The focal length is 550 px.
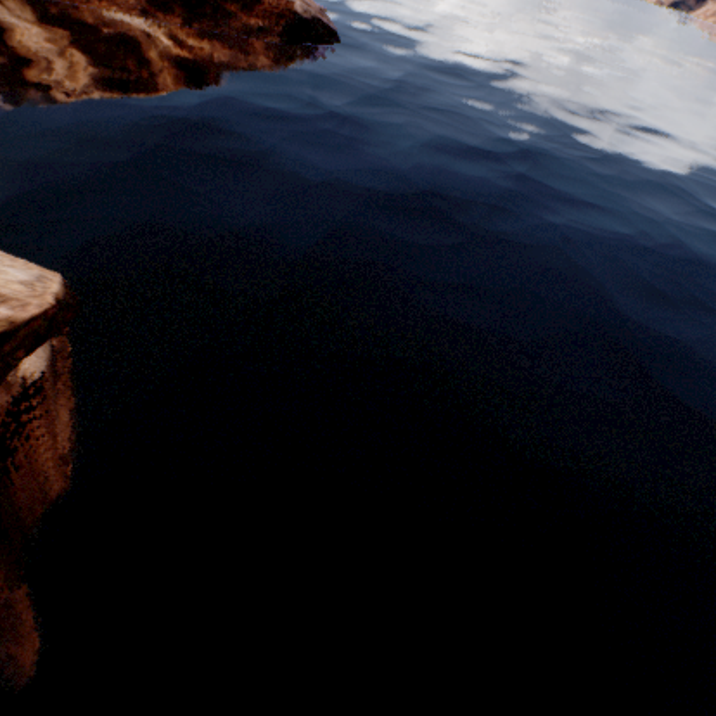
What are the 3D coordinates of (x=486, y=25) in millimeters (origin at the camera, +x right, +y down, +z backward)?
(12386, -32060, -49813)

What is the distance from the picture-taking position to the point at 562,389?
13.2m

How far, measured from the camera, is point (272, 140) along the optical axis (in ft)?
67.6

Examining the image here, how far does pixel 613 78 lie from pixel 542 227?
3348 centimetres

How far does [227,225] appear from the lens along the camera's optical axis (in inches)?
621

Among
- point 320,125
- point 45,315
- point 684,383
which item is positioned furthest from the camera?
point 320,125

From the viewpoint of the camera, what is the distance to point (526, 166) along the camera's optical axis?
23.9 m

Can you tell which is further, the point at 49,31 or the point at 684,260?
the point at 49,31

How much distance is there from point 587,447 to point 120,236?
40.9 feet

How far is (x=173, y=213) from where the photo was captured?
15716 millimetres

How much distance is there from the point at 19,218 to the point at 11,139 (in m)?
4.63

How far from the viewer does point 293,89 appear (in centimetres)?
2533

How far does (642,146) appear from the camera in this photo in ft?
99.2

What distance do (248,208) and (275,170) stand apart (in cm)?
298

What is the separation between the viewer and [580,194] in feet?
74.7

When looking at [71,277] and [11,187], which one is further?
[11,187]

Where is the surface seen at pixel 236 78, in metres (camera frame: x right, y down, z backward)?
(-5.57, -12.88, -24.84)

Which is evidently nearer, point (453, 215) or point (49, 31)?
point (453, 215)

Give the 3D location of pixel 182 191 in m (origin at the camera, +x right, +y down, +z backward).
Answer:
(-5.25, -5.08, -16.71)

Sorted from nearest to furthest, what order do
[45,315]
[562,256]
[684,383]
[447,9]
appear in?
1. [45,315]
2. [684,383]
3. [562,256]
4. [447,9]

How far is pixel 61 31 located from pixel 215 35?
771 centimetres

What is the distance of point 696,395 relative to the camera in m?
14.1

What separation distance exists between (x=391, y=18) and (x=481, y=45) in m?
7.69
